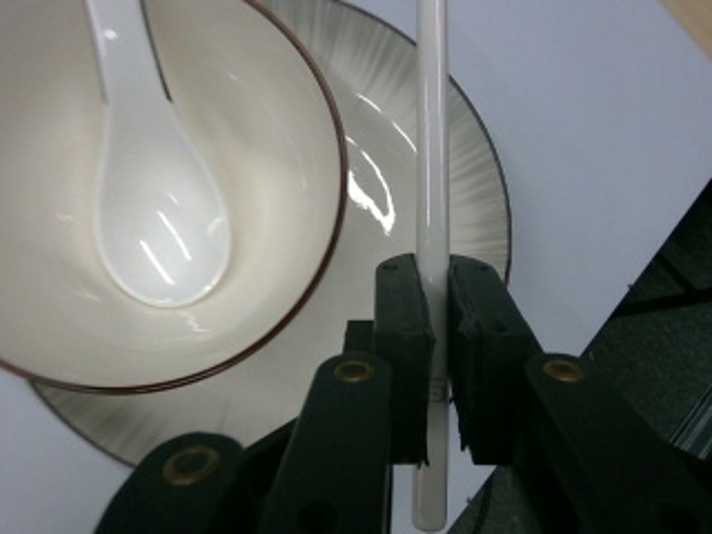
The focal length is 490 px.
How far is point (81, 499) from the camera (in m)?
0.180
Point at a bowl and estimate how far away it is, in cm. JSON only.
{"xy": [18, 292], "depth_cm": 13.9}
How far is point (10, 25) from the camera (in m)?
0.129
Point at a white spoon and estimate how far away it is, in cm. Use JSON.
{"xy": [163, 228], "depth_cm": 16.4}
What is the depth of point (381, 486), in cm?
5.3
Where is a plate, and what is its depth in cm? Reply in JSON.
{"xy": [236, 406], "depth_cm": 18.3}
